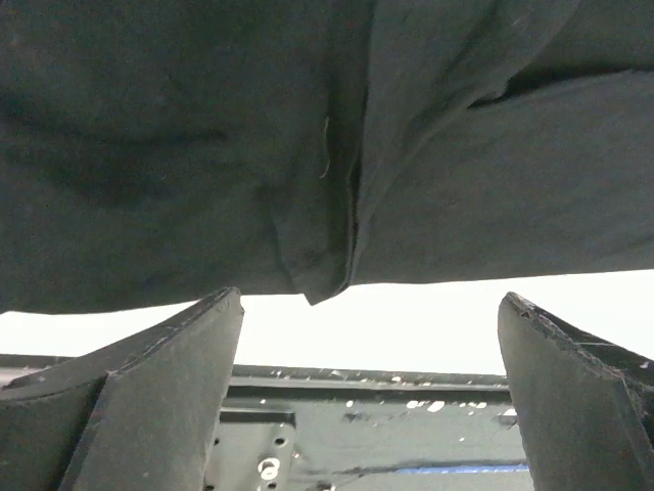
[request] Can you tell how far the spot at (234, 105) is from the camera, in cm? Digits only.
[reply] 20.6
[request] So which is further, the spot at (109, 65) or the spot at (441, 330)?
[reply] spot at (441, 330)
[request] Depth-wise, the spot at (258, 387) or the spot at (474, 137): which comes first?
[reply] spot at (474, 137)
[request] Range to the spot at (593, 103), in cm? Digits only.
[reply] 22.4
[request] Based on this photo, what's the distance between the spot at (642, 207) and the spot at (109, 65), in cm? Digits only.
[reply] 29.7
